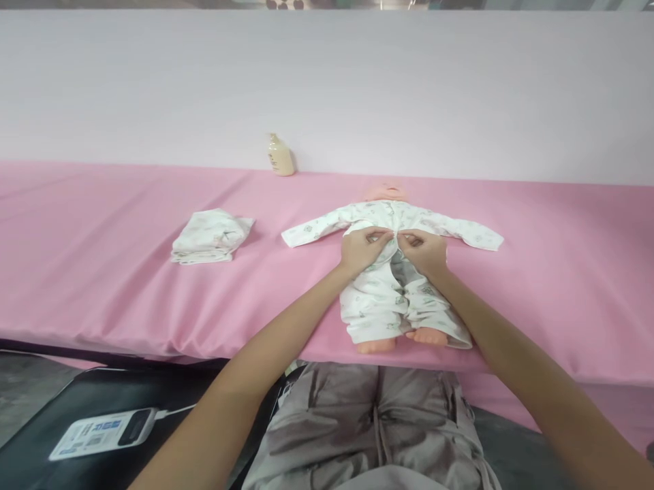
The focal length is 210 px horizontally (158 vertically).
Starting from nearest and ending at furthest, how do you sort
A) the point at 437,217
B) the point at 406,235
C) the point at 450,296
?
the point at 450,296 → the point at 406,235 → the point at 437,217

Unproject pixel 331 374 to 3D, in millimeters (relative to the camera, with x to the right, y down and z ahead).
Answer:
(11, 342, 428)

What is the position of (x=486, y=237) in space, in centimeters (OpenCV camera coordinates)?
(35.6, -2.2, 42.4)

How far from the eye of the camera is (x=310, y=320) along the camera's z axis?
0.957 ft

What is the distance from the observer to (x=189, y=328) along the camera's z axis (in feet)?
1.145

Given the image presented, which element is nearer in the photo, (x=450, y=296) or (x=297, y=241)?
(x=450, y=296)

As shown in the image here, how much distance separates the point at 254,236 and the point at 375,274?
0.334 meters

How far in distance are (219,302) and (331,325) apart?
19.6 centimetres

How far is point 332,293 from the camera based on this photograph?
12.16 inches

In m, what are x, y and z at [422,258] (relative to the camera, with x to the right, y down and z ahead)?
(0.144, 0.027, 0.301)

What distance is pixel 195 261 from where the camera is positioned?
1.559 feet

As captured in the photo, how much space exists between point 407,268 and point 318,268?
0.569ft

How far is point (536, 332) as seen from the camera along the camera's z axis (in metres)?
0.274

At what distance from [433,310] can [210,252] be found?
17.39 inches

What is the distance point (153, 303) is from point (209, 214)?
26.6cm

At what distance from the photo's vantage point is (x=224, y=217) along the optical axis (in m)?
0.534

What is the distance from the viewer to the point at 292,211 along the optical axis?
0.638 m

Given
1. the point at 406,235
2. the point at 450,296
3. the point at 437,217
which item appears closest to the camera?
the point at 450,296

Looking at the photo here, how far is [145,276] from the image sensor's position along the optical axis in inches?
17.89

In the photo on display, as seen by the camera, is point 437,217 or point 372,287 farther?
point 437,217

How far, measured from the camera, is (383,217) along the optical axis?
402 mm

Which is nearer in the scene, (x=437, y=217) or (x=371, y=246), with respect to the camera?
(x=371, y=246)

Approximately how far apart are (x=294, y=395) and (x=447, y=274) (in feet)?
1.411
